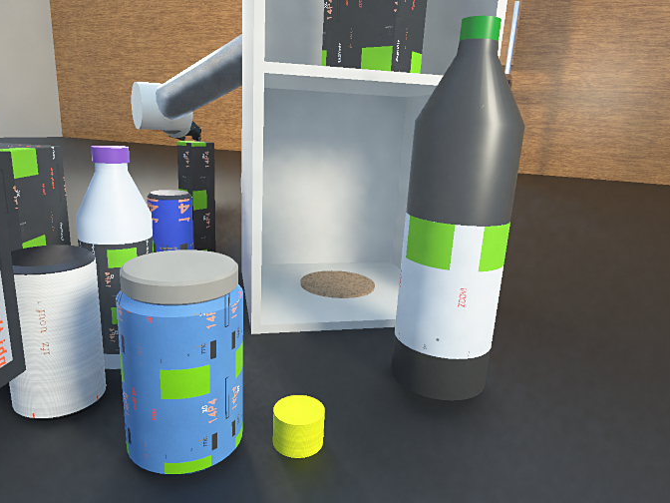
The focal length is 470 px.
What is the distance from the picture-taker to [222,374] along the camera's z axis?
30.0 cm

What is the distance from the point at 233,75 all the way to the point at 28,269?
26.36 inches

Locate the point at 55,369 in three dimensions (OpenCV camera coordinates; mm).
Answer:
(-204, 86, 341)

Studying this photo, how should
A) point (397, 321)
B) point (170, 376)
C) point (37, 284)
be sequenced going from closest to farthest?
point (170, 376) < point (37, 284) < point (397, 321)

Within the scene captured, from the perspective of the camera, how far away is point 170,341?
0.906 feet

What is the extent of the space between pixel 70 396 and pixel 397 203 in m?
0.54

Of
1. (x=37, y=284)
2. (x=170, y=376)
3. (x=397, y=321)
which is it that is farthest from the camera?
(x=397, y=321)

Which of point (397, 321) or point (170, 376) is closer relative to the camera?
point (170, 376)

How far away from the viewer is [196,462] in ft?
0.99

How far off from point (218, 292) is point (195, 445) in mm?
101

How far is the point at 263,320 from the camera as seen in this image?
0.53 m

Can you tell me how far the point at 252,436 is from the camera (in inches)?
13.78

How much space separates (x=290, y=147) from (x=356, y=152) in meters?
0.10

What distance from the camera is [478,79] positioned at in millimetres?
360

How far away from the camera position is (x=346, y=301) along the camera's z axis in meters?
0.60

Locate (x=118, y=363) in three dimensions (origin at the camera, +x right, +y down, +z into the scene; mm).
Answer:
(-198, 103, 429)

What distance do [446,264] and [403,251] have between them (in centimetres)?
4.9

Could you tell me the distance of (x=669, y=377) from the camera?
1.562 ft

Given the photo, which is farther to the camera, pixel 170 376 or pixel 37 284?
pixel 37 284

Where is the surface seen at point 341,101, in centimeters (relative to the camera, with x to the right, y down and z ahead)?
(1.0, -22.1, 69.4)

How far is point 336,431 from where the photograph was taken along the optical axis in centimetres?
36.2

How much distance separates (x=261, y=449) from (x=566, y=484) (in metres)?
0.21
